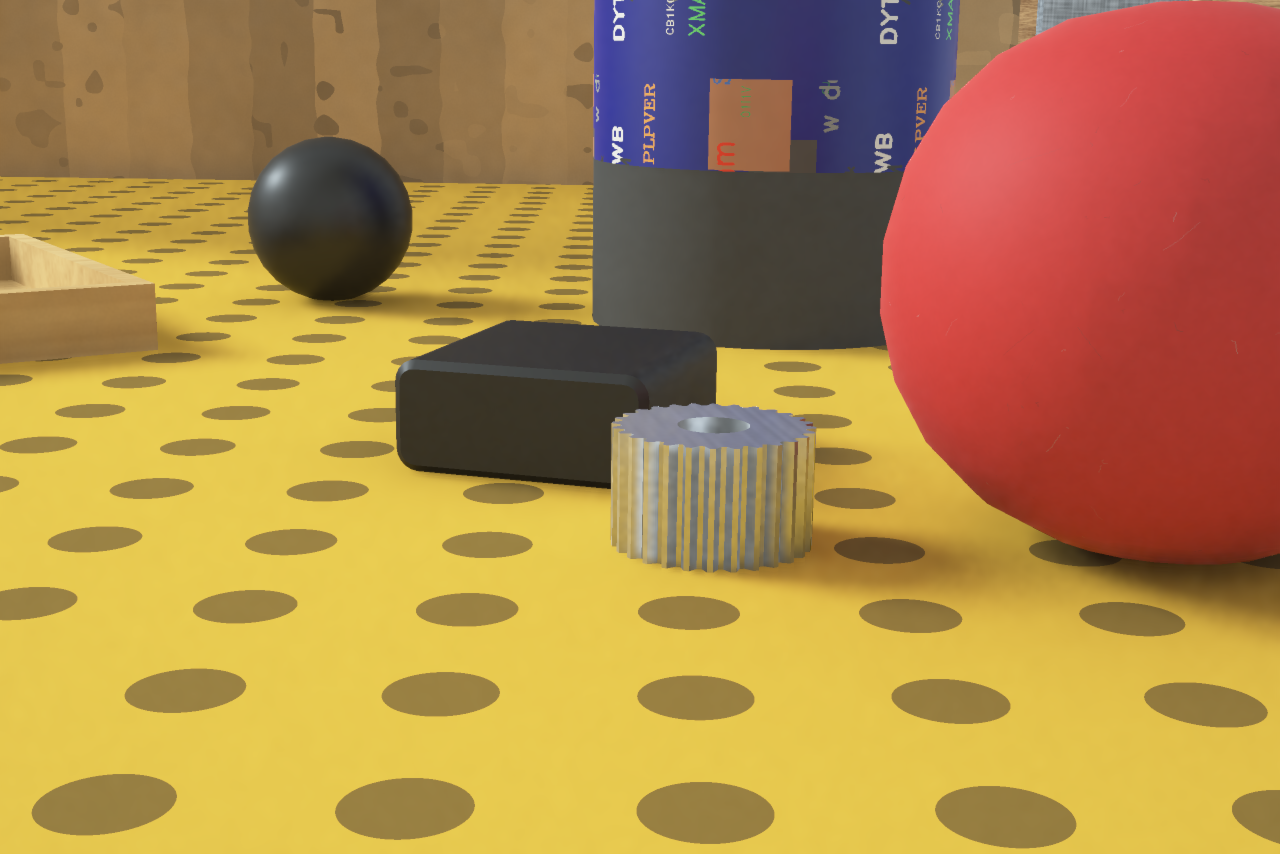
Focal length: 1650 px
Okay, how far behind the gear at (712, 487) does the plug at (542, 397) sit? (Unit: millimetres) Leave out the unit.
41
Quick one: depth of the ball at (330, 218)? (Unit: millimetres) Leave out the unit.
415
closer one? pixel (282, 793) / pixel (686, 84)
pixel (282, 793)
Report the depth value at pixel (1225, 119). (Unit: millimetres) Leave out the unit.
187
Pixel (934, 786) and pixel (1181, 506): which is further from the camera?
pixel (1181, 506)
